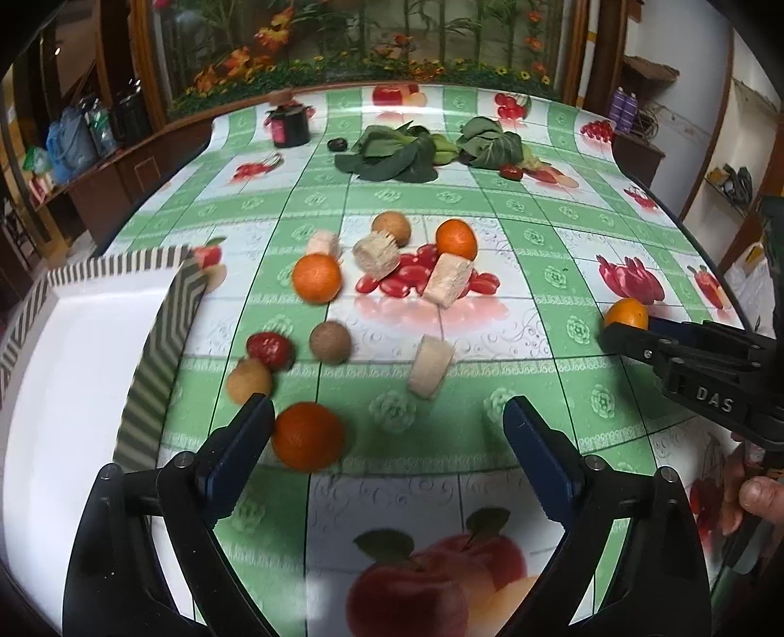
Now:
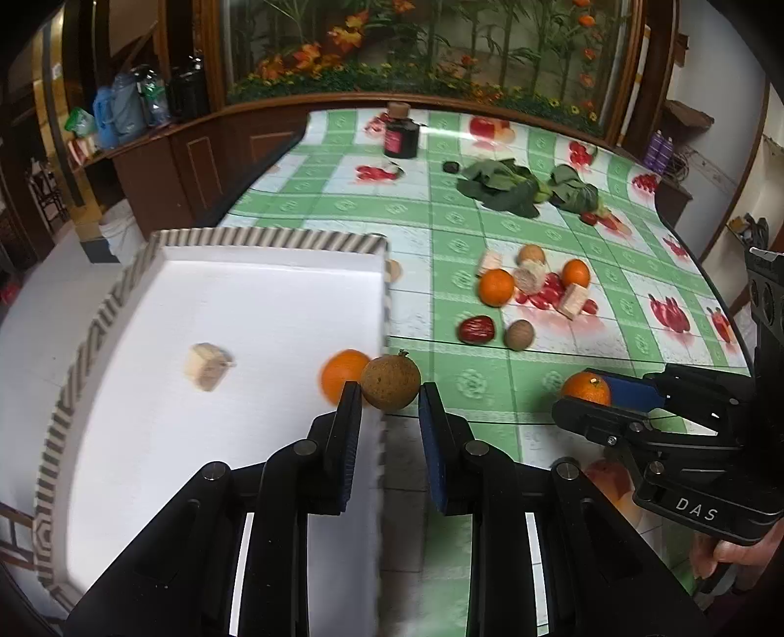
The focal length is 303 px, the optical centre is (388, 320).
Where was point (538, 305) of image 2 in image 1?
[392, 292]
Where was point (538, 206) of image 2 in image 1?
[439, 168]
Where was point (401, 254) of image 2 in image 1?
[233, 255]
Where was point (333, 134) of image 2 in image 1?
[234, 136]
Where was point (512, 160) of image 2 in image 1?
[409, 123]
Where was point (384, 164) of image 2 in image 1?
[268, 158]
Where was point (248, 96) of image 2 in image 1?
[186, 111]
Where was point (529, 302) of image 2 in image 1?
[378, 289]
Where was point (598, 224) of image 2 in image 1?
[526, 178]
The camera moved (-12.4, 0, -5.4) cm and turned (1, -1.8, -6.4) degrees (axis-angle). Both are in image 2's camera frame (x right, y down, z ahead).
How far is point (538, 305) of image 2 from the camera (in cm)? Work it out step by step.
In image 1: (392, 292)
Lens distortion: too large to triangulate
Depth by eye ~ 24.4 cm
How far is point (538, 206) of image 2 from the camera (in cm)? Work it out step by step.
In image 1: (439, 168)
Lens distortion: too large to triangulate
Depth by eye ~ 36.8 cm
